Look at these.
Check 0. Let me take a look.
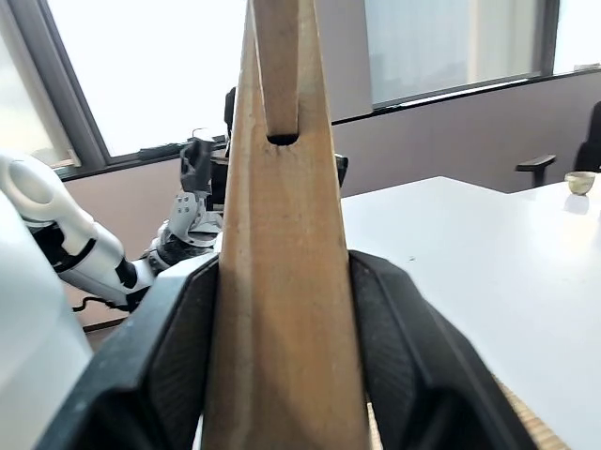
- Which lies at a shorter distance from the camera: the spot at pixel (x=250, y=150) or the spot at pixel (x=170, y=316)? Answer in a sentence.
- Looking at the spot at pixel (x=250, y=150) and the spot at pixel (x=170, y=316), the camera sits closer to the spot at pixel (x=170, y=316).
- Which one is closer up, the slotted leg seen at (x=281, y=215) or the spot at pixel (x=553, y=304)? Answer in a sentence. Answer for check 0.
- Looking at the slotted leg seen at (x=281, y=215) and the spot at pixel (x=553, y=304), what sits nearer the lens is the slotted leg seen at (x=281, y=215).
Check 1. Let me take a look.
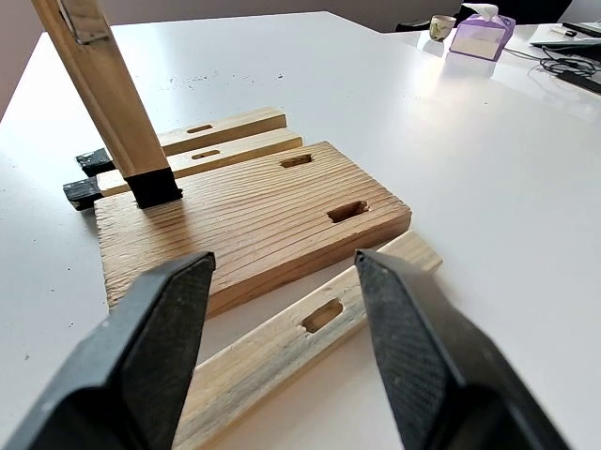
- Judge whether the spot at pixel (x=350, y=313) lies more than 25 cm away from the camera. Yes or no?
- no
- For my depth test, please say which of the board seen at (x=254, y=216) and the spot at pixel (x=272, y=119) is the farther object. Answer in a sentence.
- Ranking the board seen at (x=254, y=216) and the spot at pixel (x=272, y=119) by depth, the farther comes out as the spot at pixel (x=272, y=119).
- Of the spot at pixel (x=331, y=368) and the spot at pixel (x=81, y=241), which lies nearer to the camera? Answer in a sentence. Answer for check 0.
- When the spot at pixel (x=331, y=368) and the spot at pixel (x=81, y=241) are compared by distance to the camera, the closer is the spot at pixel (x=331, y=368).
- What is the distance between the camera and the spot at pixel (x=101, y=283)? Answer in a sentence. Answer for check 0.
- The distance from the camera to the spot at pixel (x=101, y=283) is 34.7 cm.
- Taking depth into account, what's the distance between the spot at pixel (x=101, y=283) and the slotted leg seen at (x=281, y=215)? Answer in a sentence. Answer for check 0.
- The Euclidean distance from the spot at pixel (x=101, y=283) to the slotted leg seen at (x=281, y=215) measures 34.8 cm.
